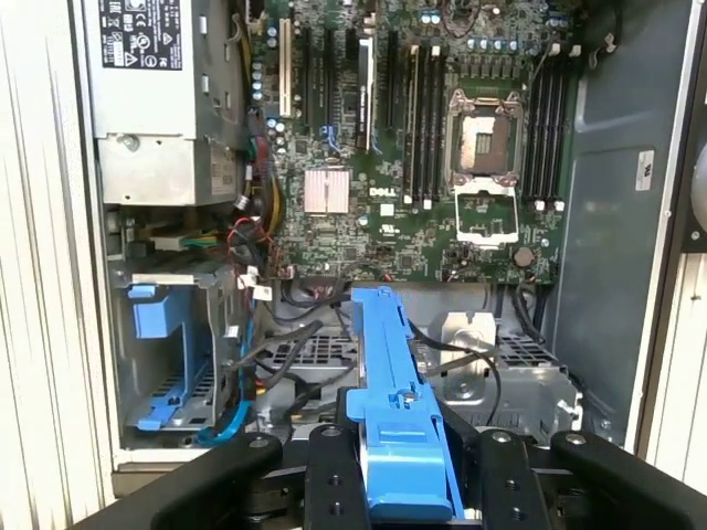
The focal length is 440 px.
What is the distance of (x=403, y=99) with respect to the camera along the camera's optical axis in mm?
433

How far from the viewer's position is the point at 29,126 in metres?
0.291

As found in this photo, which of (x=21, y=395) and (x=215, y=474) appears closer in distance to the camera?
(x=215, y=474)

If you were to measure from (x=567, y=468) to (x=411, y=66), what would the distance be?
1.331ft

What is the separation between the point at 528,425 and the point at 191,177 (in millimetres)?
367

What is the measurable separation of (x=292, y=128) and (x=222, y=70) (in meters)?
0.097

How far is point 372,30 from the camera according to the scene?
36.5 centimetres

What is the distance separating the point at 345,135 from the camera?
17.25 inches

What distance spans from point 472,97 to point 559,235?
0.174 m

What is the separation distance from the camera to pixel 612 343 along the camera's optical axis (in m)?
0.373

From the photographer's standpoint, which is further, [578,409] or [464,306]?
[464,306]

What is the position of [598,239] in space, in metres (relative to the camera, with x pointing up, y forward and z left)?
(0.030, 0.405, -0.229)

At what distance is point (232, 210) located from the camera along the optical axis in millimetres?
442

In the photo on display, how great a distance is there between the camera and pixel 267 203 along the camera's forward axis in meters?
0.381

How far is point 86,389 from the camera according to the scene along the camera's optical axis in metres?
0.318

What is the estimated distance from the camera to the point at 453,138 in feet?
1.447

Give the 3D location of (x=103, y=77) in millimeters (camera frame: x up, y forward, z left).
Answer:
(127, 283, 164)

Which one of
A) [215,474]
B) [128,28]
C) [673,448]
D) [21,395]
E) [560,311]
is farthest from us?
[673,448]

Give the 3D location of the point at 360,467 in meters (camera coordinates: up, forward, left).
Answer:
(-0.042, 0.092, -0.002)

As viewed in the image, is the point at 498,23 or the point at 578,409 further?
the point at 498,23

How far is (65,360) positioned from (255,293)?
0.522ft

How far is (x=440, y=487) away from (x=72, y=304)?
307mm

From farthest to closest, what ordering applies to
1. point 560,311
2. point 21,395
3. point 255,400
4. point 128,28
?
1. point 560,311
2. point 255,400
3. point 21,395
4. point 128,28
